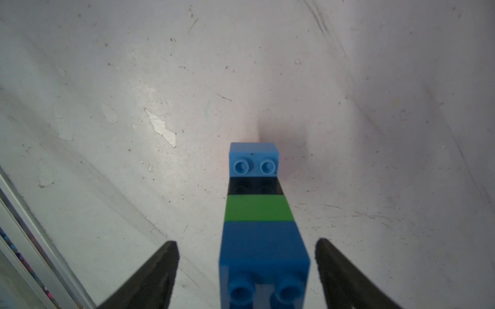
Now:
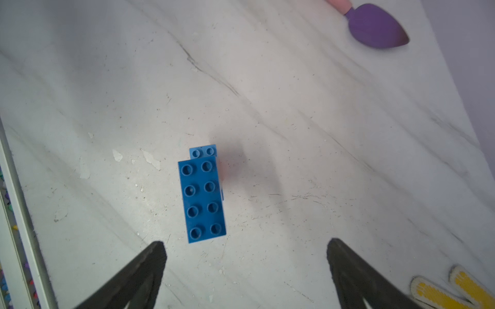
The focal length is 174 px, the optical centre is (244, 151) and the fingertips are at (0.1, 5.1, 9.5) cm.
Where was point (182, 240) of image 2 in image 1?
[202, 233]
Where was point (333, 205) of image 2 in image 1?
[405, 231]
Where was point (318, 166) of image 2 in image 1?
[411, 181]
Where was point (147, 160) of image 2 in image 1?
[156, 128]
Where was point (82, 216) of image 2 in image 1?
[74, 187]
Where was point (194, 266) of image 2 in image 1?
[213, 259]
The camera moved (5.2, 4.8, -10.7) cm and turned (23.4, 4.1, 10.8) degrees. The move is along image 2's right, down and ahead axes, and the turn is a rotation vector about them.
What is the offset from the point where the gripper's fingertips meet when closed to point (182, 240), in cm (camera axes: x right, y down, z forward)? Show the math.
In image 1: (202, 233)
Lens distortion: small
With the camera's turn undone = (202, 233) rotated by (-23.4, -4.1, -10.8) degrees = (201, 364)
Disparity in y = 364 - 240 = 124 px
Pixels from centre = 364 - 151 = 213 px
Depth = (focal length * move down - pixels from centre * move ahead) / disparity = (174 * 4.8 - 213 * (-10.7)) / 124 = (835.2 - (-2279.1)) / 124 = 3114.3 / 124 = 25.1 cm
Right of the camera ≈ -8.9 cm
Down from the camera ≈ 12.0 cm
From the fingertips = (right, down, depth) - fingertips = (-8.9, 12.0, 25.1) - (0.1, 5.1, 9.5) = (-9.0, 6.9, 15.6) cm
Is that point where the fingertips would close? no
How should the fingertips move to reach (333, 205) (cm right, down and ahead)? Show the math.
In image 1: (405, 231)
Lens distortion: small
With the camera's turn undone = (405, 231) rotated by (-23.4, -4.1, -10.8) degrees = (445, 288)
Disparity in x = 445 - 333 = 112 px
Pixels from centre = 445 - 244 = 201 px
Depth = (focal length * move right - pixels from centre * move ahead) / disparity = (174 * 5.2 - 201 * (-10.7)) / 112 = (904.8 - (-2150.7)) / 112 = 3055.5 / 112 = 27.3 cm
Right of the camera ≈ 13.9 cm
Down from the camera ≈ 7.9 cm
From the fingertips = (right, down, depth) - fingertips = (13.9, 7.9, 27.3) - (0.1, 5.1, 9.5) = (13.8, 2.8, 17.8) cm
Is that point where the fingertips would close? no
